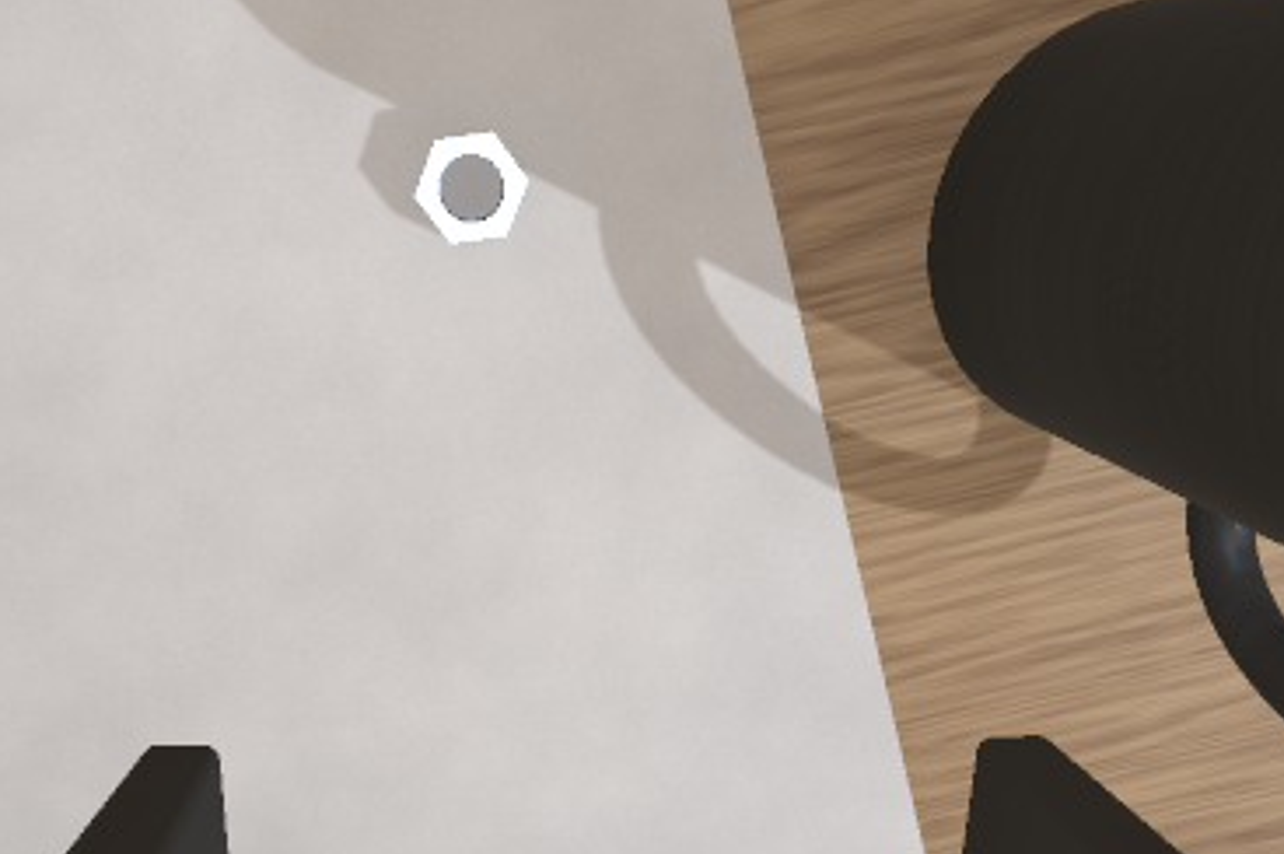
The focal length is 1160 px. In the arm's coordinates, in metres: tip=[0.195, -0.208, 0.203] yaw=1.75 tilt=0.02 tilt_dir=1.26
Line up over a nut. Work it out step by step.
Nut: pixel (446, 215)
Going straight down, the gripper lands at: (533, 496)
Gap right in the image ≈ -0.015 m
Gap up in the image ≈ 0.051 m
Image right, in the arm's axes = (cos(yaw), sin(yaw)) = (cos(1.75), sin(1.75)) = (-0.178, 0.984)
Image up, in the arm's axes = (-sin(yaw), cos(yaw)) = (-0.984, -0.178)
Move = gap right × image right + gap up × image up = -0.015 × (-0.178, 0.984) + 0.051 × (-0.984, -0.178) = (-0.048, -0.024) m
Target = tip + move = (0.195, -0.208) + (-0.048, -0.024) = (0.147, -0.232) m
Distance to move = √((-0.048)² + (-0.024)²) = 0.054 m
Lined up to begin with (within 0.02 m)? 0.054 ≥ 0.02, so no
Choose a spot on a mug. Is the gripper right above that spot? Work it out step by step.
Mug: pixel (1264, 295)
Going straight down, the gripper lands at: (533, 496)
Gap right in the image ≈ 0.069 m
Gap up in the image ≈ 0.046 m
Image right, in the arm's axes = (cos(yaw), sin(yaw)) = (cos(1.75), sin(1.75)) = (-0.178, 0.984)
Image up, in the arm's axes = (-sin(yaw), cos(yaw)) = (-0.984, -0.178)
Move = gap right × image right + gap up × image up = 0.069 × (-0.178, 0.984) + 0.046 × (-0.984, -0.178) = (-0.058, 0.060) m
Target = tip + move = (0.195, -0.208) + (-0.058, 0.060) = (0.137, -0.148) m
Distance to move = √((-0.058)² + 0.060²) = 0.083 m
Lined up (within 0.02 m)? 0.083 ≥ 0.02, so no
